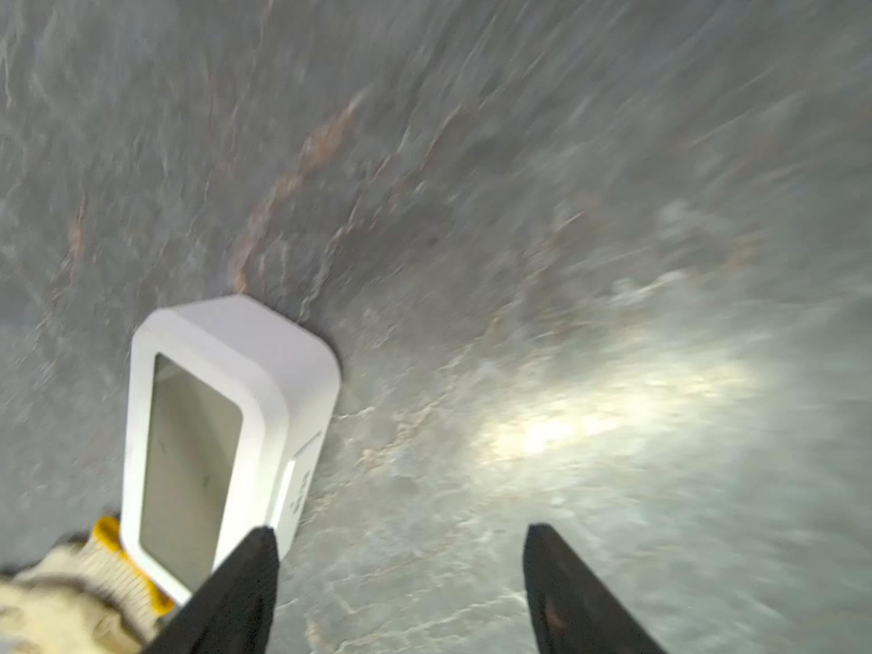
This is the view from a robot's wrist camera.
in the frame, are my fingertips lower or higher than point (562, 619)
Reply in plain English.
In the frame, the fingertips appear higher than point (562, 619).

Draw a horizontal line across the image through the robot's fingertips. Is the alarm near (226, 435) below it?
No.

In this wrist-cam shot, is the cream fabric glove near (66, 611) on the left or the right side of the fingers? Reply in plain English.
Left, as far as I can tell.

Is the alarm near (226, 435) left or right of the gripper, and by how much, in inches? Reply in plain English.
Best guess: 2.5 in left.

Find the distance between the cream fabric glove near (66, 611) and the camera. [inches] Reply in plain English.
The cream fabric glove near (66, 611) sits about 12.0 in away.

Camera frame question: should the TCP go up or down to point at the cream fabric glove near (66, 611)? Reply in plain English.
Down, in its own frame.

